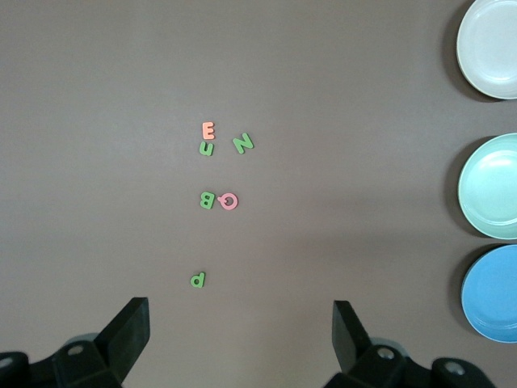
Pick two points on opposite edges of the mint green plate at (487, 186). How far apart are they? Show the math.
Actual span ≈ 17.4 cm
Edge pixels: (487, 141), (487, 234)
Apparent span = 234 - 141 = 93 px
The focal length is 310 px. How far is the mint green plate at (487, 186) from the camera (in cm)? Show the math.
Distance from the camera = focal length · actual span / apparent span = 310 · 17.4 / 93 = 58.0 cm
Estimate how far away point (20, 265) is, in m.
0.634
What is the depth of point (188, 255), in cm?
62.5
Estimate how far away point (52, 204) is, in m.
0.619
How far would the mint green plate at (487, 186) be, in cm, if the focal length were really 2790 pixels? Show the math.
Distance from the camera = focal length · actual span / apparent span = 2790 · 17.4 / 93 = 522.0 cm
